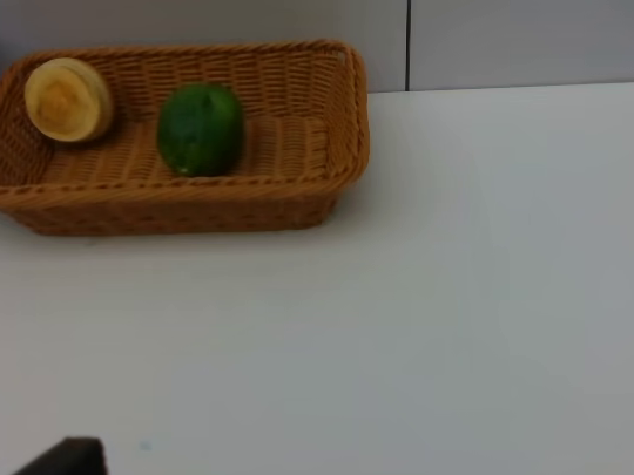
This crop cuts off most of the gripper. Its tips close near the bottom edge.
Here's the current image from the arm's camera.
how far forward must the claw go to be level with the tan basket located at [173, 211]
Roughly is fine. Write numbers in words. Forty centimetres
How far is the tan basket laterally from where the fingertips are? Roughly is fine. Write numbers in words. Fourteen centimetres to the left
